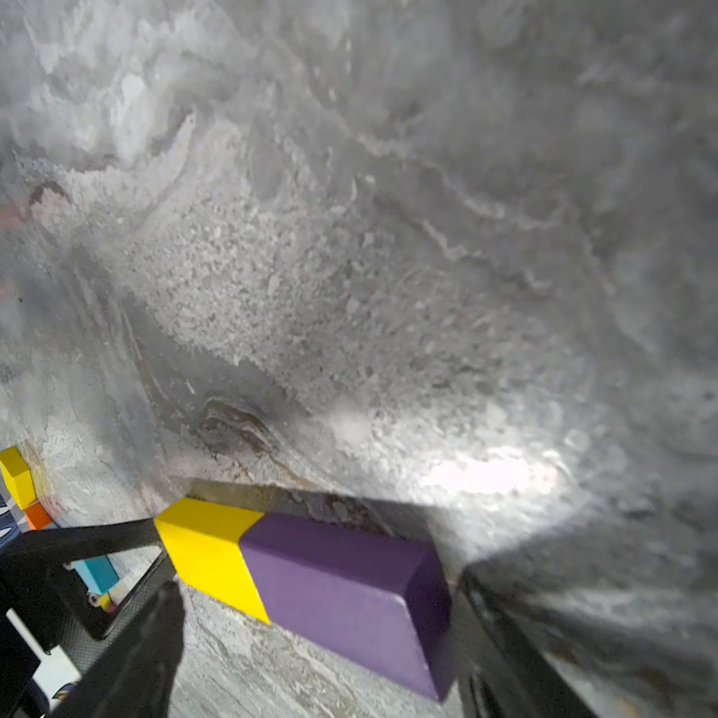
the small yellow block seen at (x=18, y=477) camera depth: 14.2 inches.
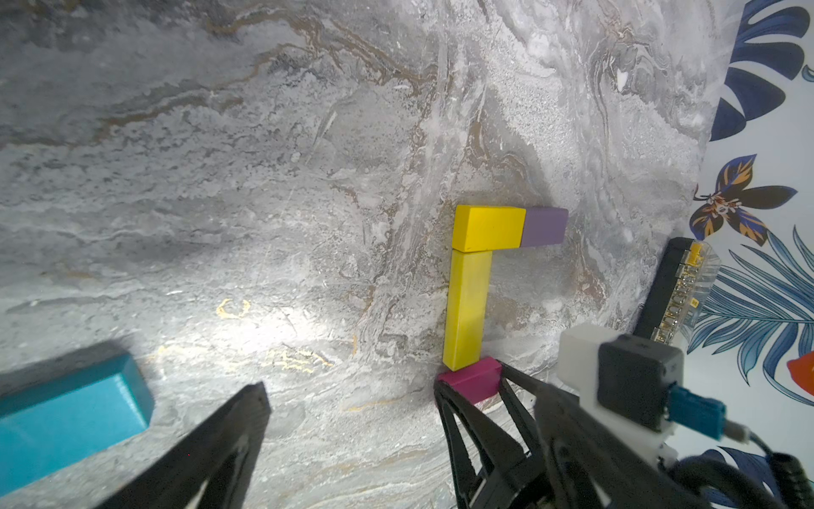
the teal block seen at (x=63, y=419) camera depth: 4.3 inches.
